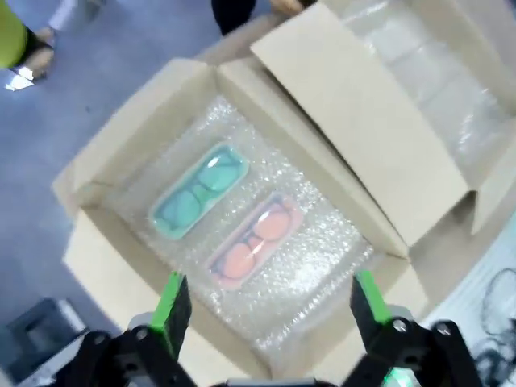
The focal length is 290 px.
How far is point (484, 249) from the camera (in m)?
0.443
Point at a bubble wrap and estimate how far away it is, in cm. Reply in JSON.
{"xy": [293, 293], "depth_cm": 42.8}
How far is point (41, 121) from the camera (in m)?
1.199
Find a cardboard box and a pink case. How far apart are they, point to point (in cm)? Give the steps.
Cardboard box: at (366, 114), depth: about 37.6 cm
Pink case: at (276, 218), depth: about 43.2 cm
Gap in the image plane: about 19.0 cm
Depth gap = 43.2 - 37.6 = 5.6 cm
Straight-line distance = sqrt(gap in the image plane^2 + depth gap^2) = sqrt(19.0^2 + 5.6^2) = 19.8 cm
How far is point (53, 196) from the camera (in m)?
1.179
